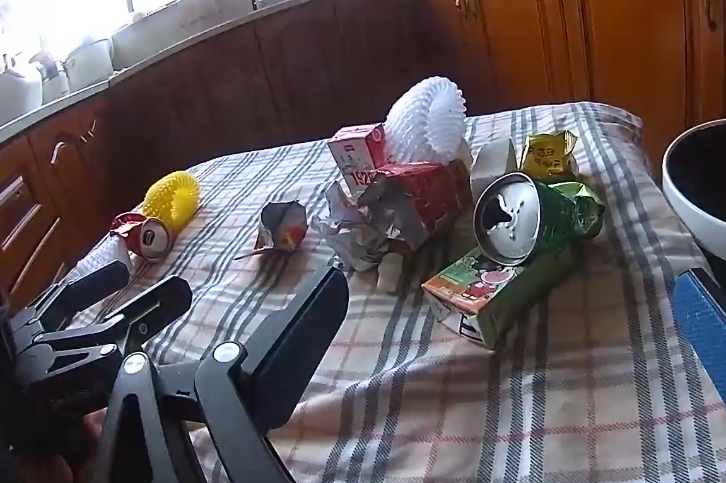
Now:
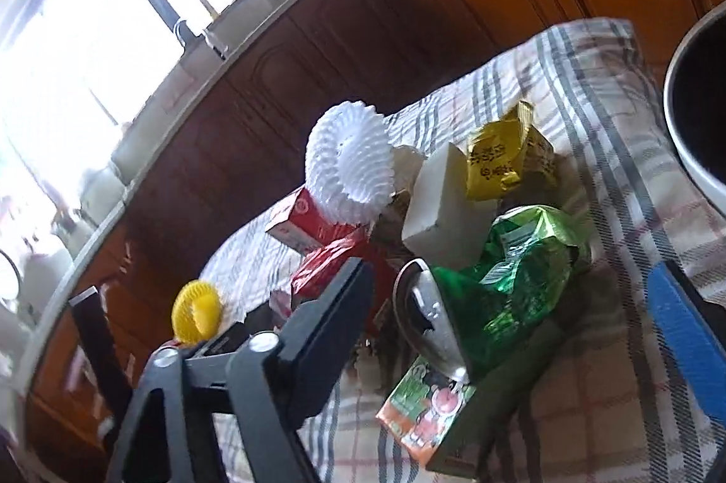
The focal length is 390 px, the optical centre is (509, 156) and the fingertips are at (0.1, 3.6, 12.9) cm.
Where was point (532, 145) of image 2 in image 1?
[570, 158]
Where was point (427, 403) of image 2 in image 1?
[477, 278]
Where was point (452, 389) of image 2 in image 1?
[501, 270]
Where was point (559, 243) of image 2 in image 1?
[594, 201]
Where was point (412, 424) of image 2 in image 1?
[463, 289]
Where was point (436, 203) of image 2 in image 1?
[502, 165]
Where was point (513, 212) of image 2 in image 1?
[562, 183]
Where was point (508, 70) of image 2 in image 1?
[546, 116]
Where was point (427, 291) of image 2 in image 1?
[516, 195]
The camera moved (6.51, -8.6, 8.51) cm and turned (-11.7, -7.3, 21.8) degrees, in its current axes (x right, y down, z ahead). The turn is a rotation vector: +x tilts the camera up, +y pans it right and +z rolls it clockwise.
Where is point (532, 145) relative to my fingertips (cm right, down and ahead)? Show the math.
In image 1: (570, 158)
Lens distortion: small
With the camera's turn undone = (570, 158) rotated by (11.7, 7.3, -21.8) degrees = (604, 44)
Shift in y = 44 - 145 = -101 px
Pixels from centre = 44 - 156 = -112 px
Depth = (focal length * move down - pixels from centre * move ahead) / shift = (390 * (-8.6) - (-112) * 8.51) / (-101) = (-3354 - (-953.12)) / (-101) = -2400.88 / (-101) = 23.8 cm
Right of the camera = (x - centre x) * depth / focal length = (532 - 509) * 23.8 / 390 = 1.4 cm
Down from the camera = (y - centre y) * depth / focal length = (145 - 156) * 23.8 / 390 = -0.7 cm
From the fingertips = (right, down, depth) - fingertips = (1.4, -0.7, 23.8) - (0.1, 3.6, 12.9) = (1.3, -4.3, 10.9) cm
Between the fingers? no
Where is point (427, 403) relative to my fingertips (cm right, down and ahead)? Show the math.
In image 1: (477, 278)
Lens distortion: too large to triangulate
Depth ≈ 14.6 cm
Right of the camera ≈ -3.7 cm
Down from the camera ≈ 11.1 cm
From the fingertips = (right, down, depth) - fingertips = (-3.7, 11.1, 14.6) - (0.1, 3.6, 12.9) = (-3.8, 7.5, 1.7) cm
Between the fingers? no
